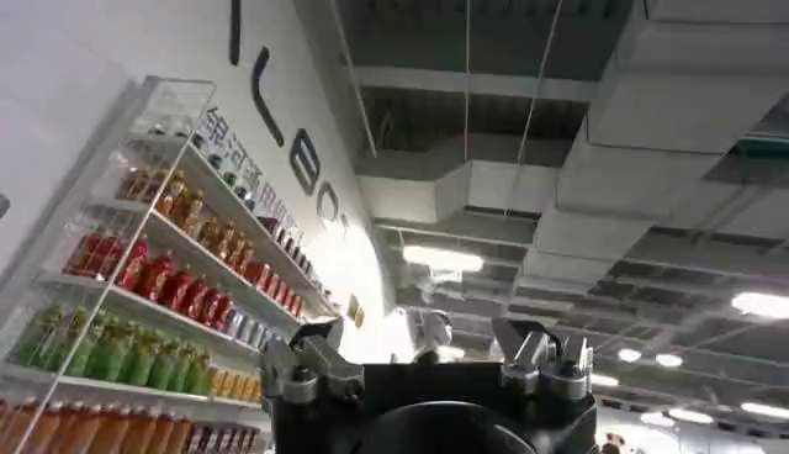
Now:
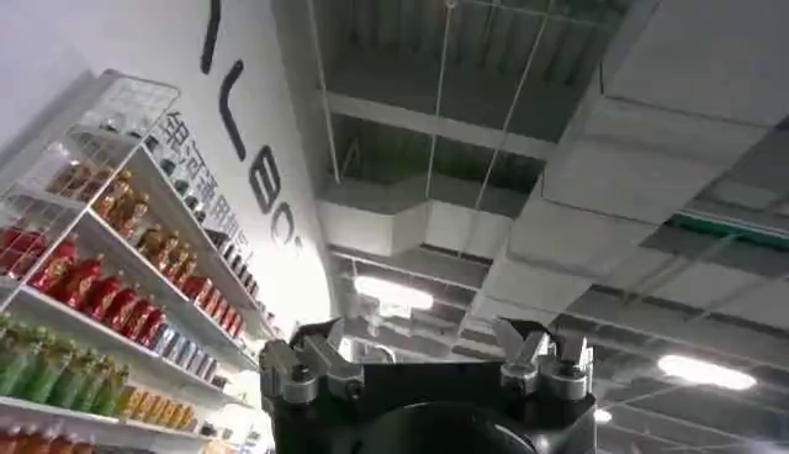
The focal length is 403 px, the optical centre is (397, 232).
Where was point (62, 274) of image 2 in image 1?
[140, 272]
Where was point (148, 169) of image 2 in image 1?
[198, 166]
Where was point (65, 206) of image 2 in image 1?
[132, 210]
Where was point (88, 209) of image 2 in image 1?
[152, 210]
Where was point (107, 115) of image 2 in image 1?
[155, 119]
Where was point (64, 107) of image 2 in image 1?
[116, 118]
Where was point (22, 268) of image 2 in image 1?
[107, 270]
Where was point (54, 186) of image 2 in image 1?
[120, 193]
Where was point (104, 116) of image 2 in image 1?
[152, 121]
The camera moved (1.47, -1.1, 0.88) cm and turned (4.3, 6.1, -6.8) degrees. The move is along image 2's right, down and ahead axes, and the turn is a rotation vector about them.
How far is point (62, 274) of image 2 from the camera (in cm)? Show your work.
In image 1: (140, 272)
Lens distortion: small
Without the rotation = (140, 272) rotated by (-4.3, -6.1, 6.8) degrees = (67, 271)
Disparity in x = 67 − 62 = 5 px, too small to triangulate
Depth ≈ 138.3 cm
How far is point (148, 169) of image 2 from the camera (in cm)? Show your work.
In image 1: (198, 166)
Lens distortion: small
Without the rotation = (198, 166) rotated by (-4.3, -6.1, 6.8) degrees = (153, 167)
Disparity in x = 153 − 148 = 5 px, too small to triangulate
Depth ≈ 154.4 cm
